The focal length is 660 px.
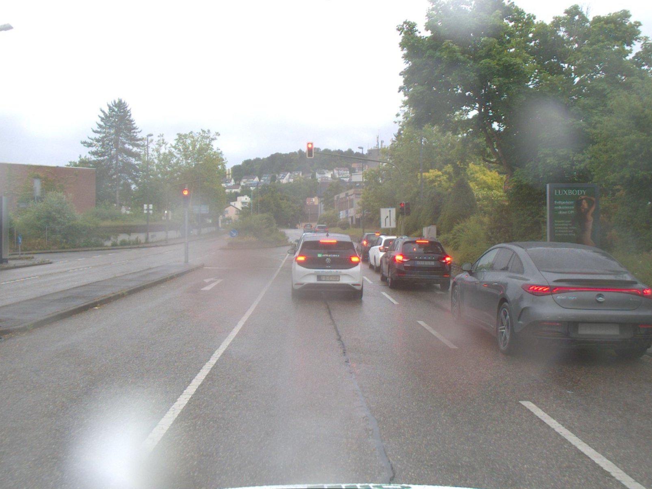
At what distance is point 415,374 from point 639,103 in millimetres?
10227

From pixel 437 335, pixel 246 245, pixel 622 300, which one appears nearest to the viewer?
pixel 622 300

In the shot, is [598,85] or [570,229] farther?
[598,85]

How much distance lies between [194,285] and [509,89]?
1137cm

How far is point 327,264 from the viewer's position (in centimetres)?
1554

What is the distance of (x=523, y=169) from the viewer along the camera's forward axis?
24.8 m

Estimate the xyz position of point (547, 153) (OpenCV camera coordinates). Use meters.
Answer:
(6.78, -2.68, 20.16)

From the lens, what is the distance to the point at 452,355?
8.71 meters

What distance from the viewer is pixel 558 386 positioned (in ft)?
26.5

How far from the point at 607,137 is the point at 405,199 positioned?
112 feet

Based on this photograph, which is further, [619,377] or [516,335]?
[516,335]

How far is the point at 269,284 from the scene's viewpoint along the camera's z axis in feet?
65.8

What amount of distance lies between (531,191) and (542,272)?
1395 cm

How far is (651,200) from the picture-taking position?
15.4m

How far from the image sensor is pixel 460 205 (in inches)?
1533

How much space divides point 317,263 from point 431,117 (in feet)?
37.6

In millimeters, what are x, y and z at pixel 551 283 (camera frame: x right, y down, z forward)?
(2826, 470, 8269)

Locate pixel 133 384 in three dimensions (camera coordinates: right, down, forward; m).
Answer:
(-2.02, 1.40, 6.88)

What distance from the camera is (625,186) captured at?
15685 millimetres

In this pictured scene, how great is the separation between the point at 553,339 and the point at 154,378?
4.84 metres

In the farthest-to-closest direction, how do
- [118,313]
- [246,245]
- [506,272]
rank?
1. [246,245]
2. [118,313]
3. [506,272]

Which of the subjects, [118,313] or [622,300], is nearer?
[622,300]

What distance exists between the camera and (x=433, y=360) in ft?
27.6
